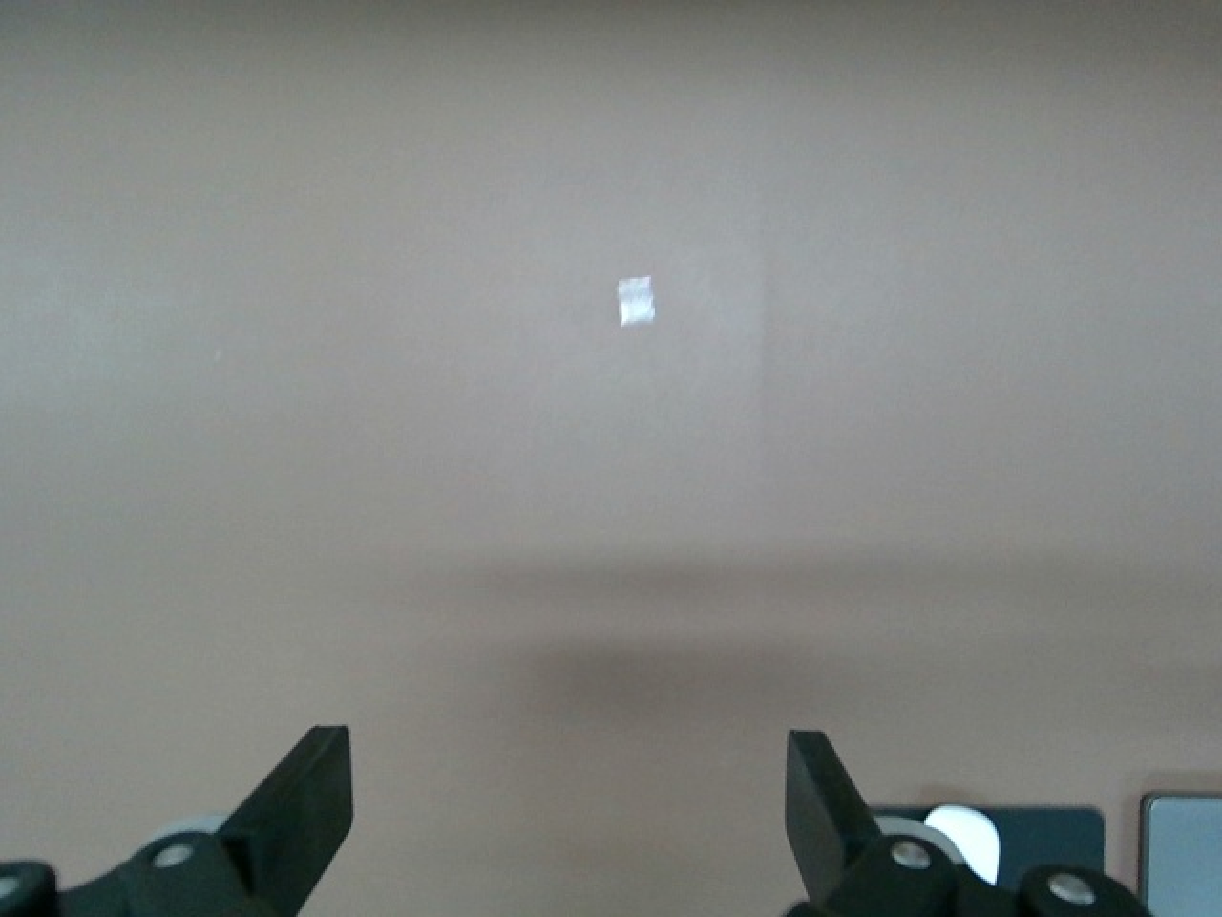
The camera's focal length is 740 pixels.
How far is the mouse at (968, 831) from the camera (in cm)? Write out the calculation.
True span ≈ 5.8 cm
Edge pixels: (942, 806), (999, 862)
Span in the image = √((999 - 942)² + (862 - 806)²) = 80 px
Depth = focal length · true span / span in the image = 740 · 5.8 / 80 = 53.6 cm
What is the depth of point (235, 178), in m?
0.550
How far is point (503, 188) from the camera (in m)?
0.535
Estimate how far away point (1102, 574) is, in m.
0.528
